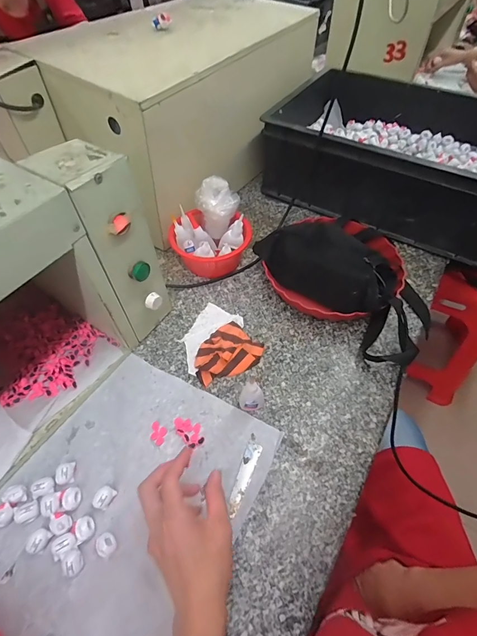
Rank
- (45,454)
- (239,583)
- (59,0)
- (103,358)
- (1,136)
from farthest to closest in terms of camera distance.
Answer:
(59,0)
(1,136)
(103,358)
(45,454)
(239,583)

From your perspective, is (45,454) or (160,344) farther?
(160,344)

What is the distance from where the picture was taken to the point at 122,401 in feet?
1.68

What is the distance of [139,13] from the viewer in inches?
26.73

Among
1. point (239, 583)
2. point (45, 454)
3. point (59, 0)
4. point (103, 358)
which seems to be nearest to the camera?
point (239, 583)

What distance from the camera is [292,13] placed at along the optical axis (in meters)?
0.75

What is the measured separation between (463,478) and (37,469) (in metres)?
1.27

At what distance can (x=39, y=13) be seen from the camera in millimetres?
1055

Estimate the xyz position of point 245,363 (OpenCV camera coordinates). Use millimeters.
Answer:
(12, 72, 540)

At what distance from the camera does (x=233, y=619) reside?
36.1 centimetres

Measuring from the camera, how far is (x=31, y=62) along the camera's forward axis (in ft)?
1.76

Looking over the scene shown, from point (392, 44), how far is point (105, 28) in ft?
2.78

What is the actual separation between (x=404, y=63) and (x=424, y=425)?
1.20m

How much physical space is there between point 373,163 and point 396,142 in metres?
0.29

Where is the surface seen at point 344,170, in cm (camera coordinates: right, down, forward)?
(21.8, -30.1, 69.3)

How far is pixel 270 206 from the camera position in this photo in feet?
2.63

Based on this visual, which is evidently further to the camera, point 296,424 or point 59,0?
point 59,0

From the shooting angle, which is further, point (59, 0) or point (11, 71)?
point (59, 0)

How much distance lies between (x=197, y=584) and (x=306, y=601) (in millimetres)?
171

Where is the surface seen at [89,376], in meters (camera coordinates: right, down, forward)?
(-0.226, 0.089, 0.521)

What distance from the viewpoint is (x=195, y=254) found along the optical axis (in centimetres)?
60.1

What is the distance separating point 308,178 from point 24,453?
715 millimetres

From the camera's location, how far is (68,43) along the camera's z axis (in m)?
0.58
